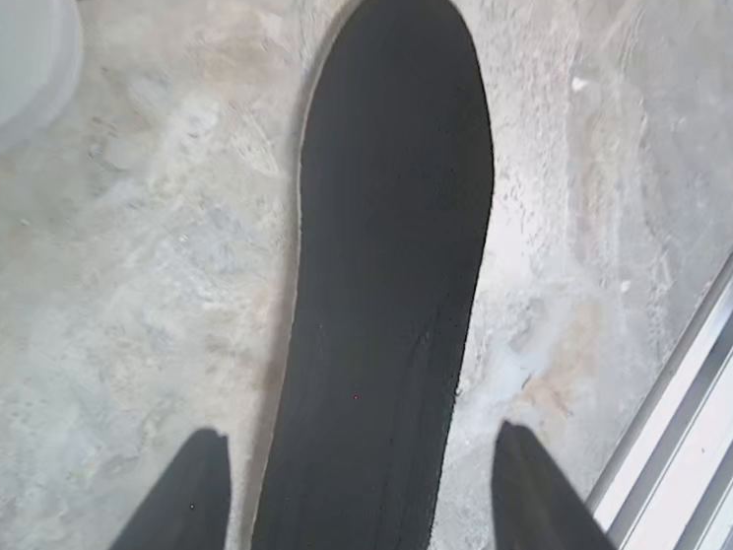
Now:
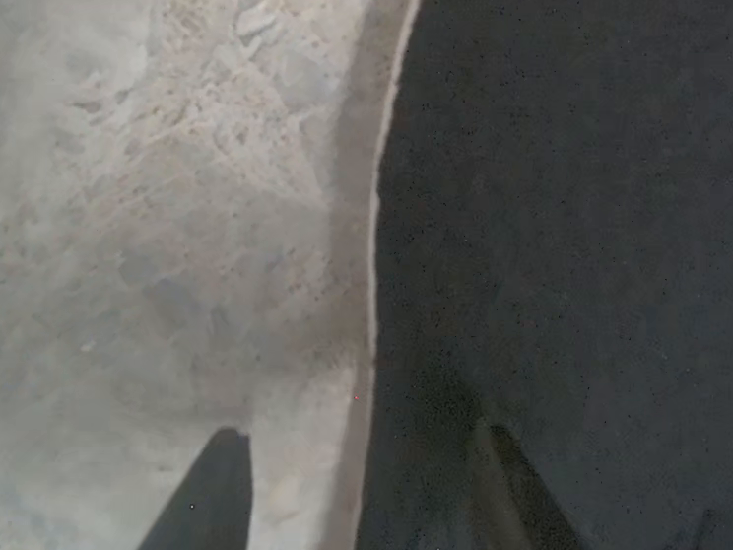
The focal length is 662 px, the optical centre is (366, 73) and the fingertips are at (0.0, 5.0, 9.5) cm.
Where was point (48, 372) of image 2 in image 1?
[165, 250]
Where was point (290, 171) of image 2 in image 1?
[267, 162]
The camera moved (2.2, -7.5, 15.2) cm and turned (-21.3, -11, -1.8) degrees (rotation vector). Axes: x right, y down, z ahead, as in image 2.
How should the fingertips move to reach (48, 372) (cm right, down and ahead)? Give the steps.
In image 1: (165, 250)
Lens distortion: small
With the camera's turn undone = (165, 250) rotated by (21.3, 11, 1.8) degrees = (301, -7)
Shift in y = -7 - 372 = -379 px
Pixels from centre = -7 - 73 = -80 px
Depth = (focal length * move down - pixels from centre * move ahead) / shift = (662 * (-7.5) - (-80) * 15.2) / (-379) = (-4965 - (-1216)) / (-379) = -3749 / (-379) = 9.9 cm
Right of the camera: about -4.7 cm
Down from the camera: about 4.1 cm
From the fingertips = (right, down, depth) - fingertips = (-4.7, 4.1, 9.9) - (0.0, 5.0, 9.5) = (-4.7, -0.9, 0.4) cm
If I closed now, would that point be between the fingertips? maybe
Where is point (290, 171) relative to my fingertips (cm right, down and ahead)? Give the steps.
In image 1: (267, 162)
Lens distortion: small
With the camera's turn undone = (267, 162) rotated by (21.3, 11, 1.8) degrees = (397, -89)
Shift in y = -89 - 171 = -260 px
Pixels from centre = -89 - 73 = -162 px
Depth = (focal length * move down - pixels from centre * move ahead) / shift = (662 * (-7.5) - (-162) * 15.2) / (-260) = (-4965 - (-2462.4)) / (-260) = -2502.6 / (-260) = 9.6 cm
Right of the camera = (x - centre x) * depth / focal length = (290 - 366) * 9.6 / 662 = -1.1 cm
Down from the camera = (y - centre y) * depth / focal length = (171 - 73) * 9.6 / 662 = 1.4 cm
From the fingertips = (right, down, depth) - fingertips = (-1.1, 1.4, 9.6) - (0.0, 5.0, 9.5) = (-1.1, -3.6, 0.1) cm
If I closed now, would that point be between the fingertips? no
